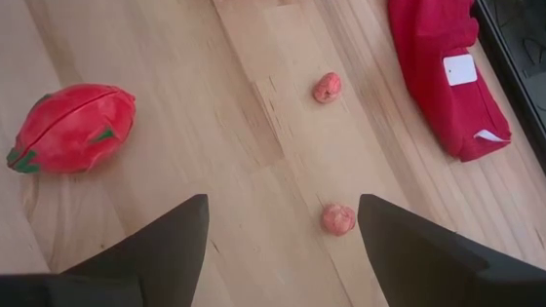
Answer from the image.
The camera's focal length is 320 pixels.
**Question:** Can you tell me whether the surface at (5, 100) or the surface at (535, 180) is closer to the camera?
**Answer:** surface at (5, 100)

**Question:** Please report the distance between the lens and the surface at (333, 172). Give it in m. No need to be exact. Digits only.
**Answer:** 0.30

**Question:** distance from camera to the surface at (297, 236)? Give it in m. No need to be exact. Digits only.
**Answer:** 0.27

**Question:** Is the surface at (131, 265) more distant from the camera than 0.032 metres? True or false?
**Answer:** True.

**Question:** Checking: how far is the surface at (69, 292) from my camera right now? Give it in m. No need to be exact. Digits only.
**Answer:** 0.04

**Question:** For this image, determine the depth of the surface at (85, 172). Give it in m. No need to be exact. Digits only.
**Answer:** 0.20

